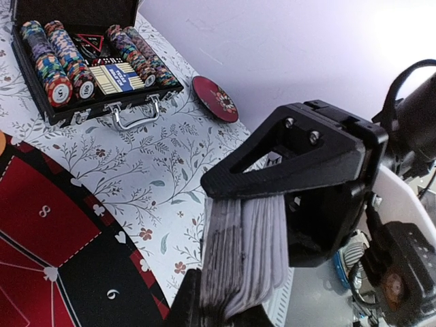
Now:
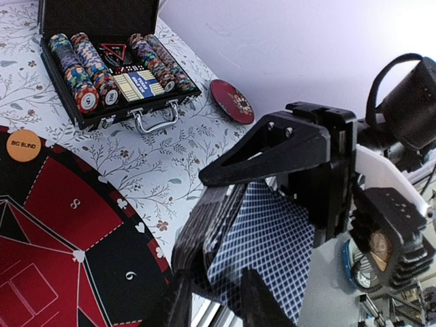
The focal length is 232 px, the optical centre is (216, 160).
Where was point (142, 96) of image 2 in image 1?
[121, 89]
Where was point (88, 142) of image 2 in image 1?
[59, 139]
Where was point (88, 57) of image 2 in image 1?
[62, 46]
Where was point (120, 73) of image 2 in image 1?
[97, 65]
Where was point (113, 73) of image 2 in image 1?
[89, 64]
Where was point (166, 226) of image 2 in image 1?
[150, 234]
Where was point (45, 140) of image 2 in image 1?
[11, 137]
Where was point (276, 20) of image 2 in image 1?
[261, 16]
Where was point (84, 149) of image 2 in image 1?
[55, 148]
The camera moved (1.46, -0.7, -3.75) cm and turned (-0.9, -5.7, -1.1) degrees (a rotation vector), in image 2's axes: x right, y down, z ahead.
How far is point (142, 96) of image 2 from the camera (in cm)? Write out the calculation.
Same point in image 1: (121, 89)
Lens distortion: too large to triangulate
Depth by eye ≈ 38.5 cm
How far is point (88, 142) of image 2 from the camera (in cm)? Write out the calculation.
Same point in image 1: (59, 139)
Lens distortion: too large to triangulate
Depth by eye ≈ 30.0 cm
